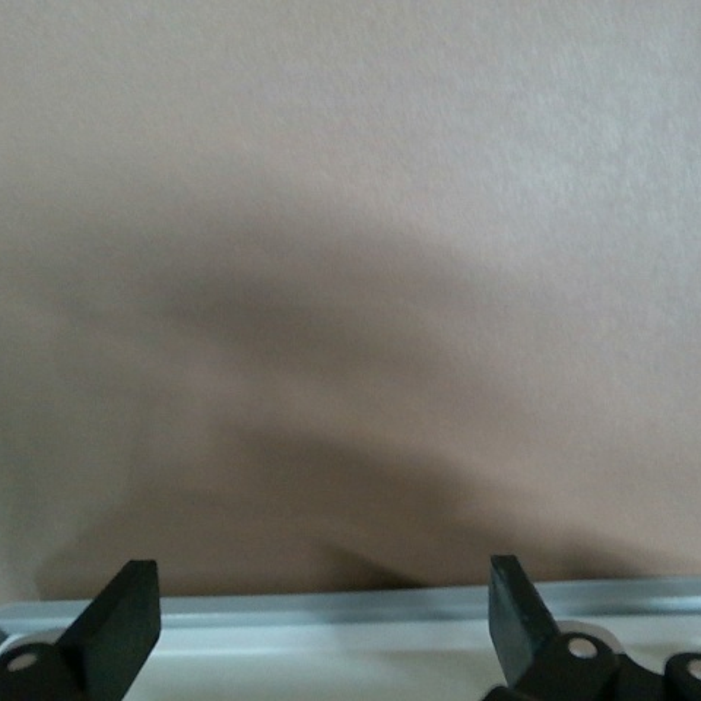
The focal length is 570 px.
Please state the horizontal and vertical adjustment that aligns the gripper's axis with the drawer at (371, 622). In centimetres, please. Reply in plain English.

The sideways and vertical offset from the gripper's axis to the drawer at (371, 622) is 1.3 centimetres to the right and 3.0 centimetres down.

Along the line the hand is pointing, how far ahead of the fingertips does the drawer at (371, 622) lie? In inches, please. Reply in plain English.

The approach-axis offset between the TCP and the drawer at (371, 622) is 0.9 inches.

